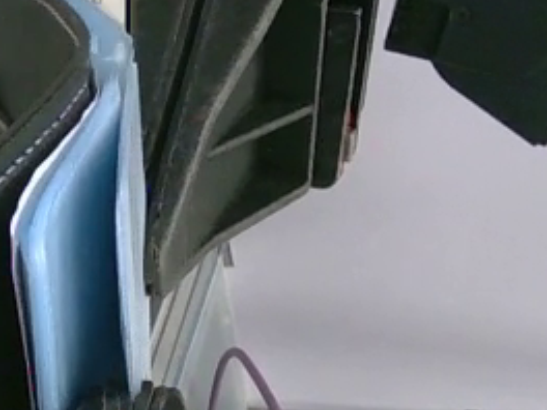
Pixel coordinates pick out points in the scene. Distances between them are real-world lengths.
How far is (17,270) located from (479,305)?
655 mm

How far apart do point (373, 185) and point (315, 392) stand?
0.261 metres

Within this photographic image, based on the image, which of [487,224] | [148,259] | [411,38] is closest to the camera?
[148,259]

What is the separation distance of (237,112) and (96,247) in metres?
0.098

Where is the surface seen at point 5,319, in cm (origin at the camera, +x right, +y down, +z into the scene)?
(-3.6, 1.5, 10.5)

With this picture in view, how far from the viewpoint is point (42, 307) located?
107 mm

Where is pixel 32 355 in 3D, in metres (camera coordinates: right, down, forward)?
(-0.033, 0.021, 0.108)

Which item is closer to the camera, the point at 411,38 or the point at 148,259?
the point at 148,259

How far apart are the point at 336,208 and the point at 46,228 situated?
0.576 m

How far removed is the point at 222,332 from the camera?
725mm

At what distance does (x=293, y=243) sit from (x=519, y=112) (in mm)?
413

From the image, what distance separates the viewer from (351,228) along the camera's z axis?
68.7cm

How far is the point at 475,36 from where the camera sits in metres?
0.285

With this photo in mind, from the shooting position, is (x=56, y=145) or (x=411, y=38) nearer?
(x=56, y=145)

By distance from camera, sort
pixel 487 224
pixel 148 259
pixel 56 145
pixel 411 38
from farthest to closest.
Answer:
pixel 487 224
pixel 411 38
pixel 148 259
pixel 56 145

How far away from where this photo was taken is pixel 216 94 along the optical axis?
0.192 meters

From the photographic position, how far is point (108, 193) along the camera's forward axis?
124mm

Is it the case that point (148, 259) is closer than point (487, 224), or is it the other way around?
point (148, 259)

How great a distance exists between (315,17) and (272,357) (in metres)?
0.606

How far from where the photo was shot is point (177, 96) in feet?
0.634

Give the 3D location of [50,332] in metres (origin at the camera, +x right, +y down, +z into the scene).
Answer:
(-0.031, 0.018, 0.109)

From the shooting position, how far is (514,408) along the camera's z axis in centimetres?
79.3

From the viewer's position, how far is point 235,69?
0.195 m
